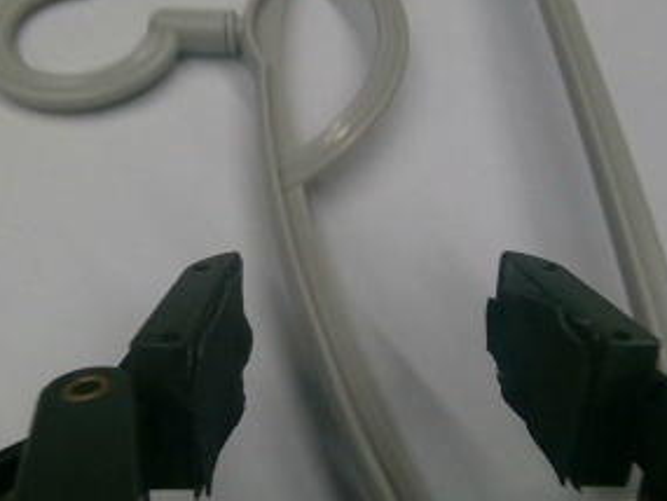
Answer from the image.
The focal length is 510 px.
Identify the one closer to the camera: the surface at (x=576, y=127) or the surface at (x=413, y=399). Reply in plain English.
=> It's the surface at (x=413, y=399).
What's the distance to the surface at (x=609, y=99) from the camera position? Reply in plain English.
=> Its depth is about 17.0 centimeters.
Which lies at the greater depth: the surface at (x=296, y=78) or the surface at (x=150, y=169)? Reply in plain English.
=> The surface at (x=296, y=78) is farther.
